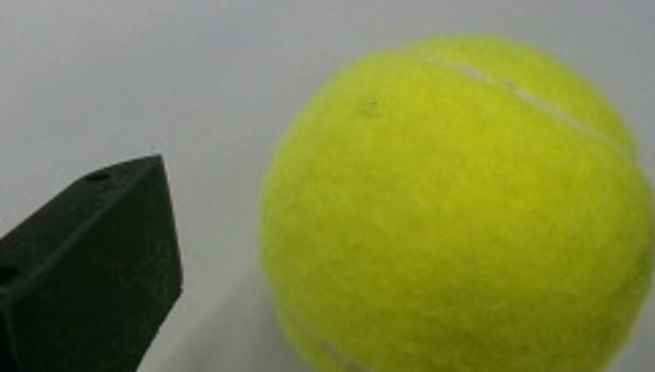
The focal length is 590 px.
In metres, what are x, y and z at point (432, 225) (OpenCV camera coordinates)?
(0.013, 0.005, 0.070)

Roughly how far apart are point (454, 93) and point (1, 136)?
0.381 ft

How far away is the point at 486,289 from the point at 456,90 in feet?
0.086

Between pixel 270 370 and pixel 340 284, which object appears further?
pixel 270 370

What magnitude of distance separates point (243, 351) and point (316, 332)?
0.047 m

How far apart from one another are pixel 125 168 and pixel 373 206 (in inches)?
1.60

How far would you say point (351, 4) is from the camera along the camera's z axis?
0.174 meters

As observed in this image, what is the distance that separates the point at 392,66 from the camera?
83mm

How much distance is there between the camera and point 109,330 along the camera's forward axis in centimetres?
7.8

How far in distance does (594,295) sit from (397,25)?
4.62 inches

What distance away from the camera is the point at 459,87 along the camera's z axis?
0.250 ft

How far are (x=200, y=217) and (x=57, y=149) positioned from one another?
0.124ft

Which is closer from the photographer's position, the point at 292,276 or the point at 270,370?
the point at 292,276

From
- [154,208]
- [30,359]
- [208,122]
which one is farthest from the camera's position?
[208,122]

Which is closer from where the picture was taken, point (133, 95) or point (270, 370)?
point (270, 370)

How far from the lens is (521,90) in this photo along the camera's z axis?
7.7 cm

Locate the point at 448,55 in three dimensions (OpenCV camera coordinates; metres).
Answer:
(0.017, -0.018, 0.082)

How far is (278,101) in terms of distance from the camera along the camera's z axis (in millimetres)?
156

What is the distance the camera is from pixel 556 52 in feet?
0.554

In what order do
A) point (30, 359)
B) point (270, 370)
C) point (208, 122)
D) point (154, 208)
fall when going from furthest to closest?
1. point (208, 122)
2. point (270, 370)
3. point (154, 208)
4. point (30, 359)

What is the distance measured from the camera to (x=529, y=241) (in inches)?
2.71

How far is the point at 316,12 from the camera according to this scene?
17.1cm

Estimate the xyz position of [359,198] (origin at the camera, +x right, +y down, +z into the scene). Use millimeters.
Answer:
(4, 2, 73)
